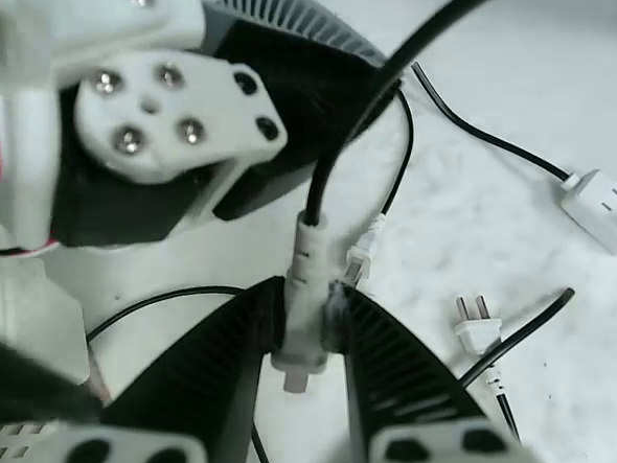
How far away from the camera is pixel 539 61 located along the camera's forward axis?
342mm

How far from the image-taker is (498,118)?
12.45 inches

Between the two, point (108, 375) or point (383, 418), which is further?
point (108, 375)

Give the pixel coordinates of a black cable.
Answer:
[402,55]

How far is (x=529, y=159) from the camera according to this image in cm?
29.7

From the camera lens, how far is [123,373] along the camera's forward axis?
0.767 ft

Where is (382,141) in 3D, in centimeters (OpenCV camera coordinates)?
(4.8, -5.8, 30.3)

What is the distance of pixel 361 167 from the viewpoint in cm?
29.3

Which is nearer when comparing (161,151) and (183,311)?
(161,151)

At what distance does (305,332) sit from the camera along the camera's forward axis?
0.128m

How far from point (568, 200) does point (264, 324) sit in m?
0.233

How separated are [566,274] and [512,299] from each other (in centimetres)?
3.8

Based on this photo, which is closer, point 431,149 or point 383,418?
point 383,418

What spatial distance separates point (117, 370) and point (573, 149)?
30.5cm

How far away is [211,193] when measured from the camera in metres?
0.099

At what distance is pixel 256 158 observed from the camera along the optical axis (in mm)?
94

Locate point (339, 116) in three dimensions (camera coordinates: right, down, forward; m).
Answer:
(0.008, -0.029, 0.119)

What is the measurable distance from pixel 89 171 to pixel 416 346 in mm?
74
